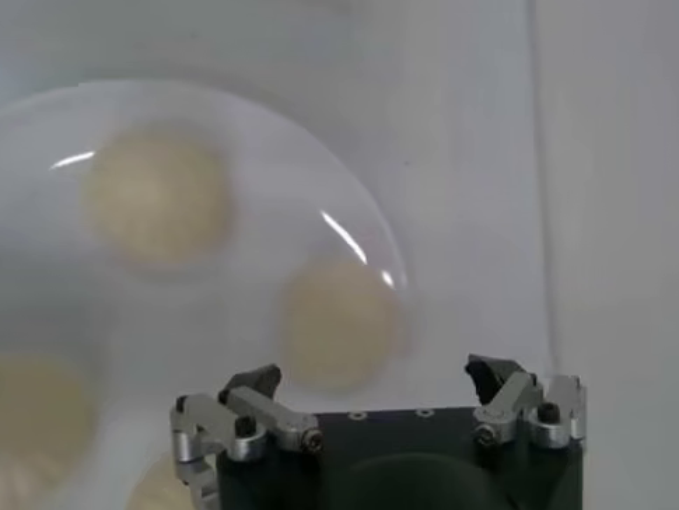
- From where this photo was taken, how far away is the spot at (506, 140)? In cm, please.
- 44.7 cm, roughly.
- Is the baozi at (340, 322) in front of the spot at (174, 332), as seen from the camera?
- No.
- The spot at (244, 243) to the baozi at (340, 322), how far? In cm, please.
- Approximately 9.0 cm.
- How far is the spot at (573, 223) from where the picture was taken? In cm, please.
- About 46.1 cm.
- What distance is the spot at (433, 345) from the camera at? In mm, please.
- It's roughly 371 mm from the lens.
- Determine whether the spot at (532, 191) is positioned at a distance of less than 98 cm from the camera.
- Yes.
